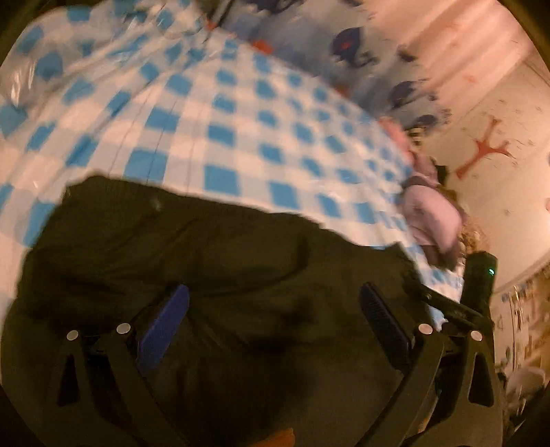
Give me the range from the camera to the lilac garment at pixel (433, 213).
A) 58 cm B) 33 cm
=> A
The spot at pixel (169, 102) and the spot at pixel (136, 133): which of them is farther from the lens?
A) the spot at pixel (136, 133) B) the spot at pixel (169, 102)
=> B
Please verify whether the lens is less than 100 cm from the spot at pixel (316, 81).
A) No B) Yes
=> B
how far apart the spot at pixel (322, 135) and the lilac garment at pixel (433, 213)
A) 77 cm B) 28 cm C) 47 cm D) 126 cm
=> C
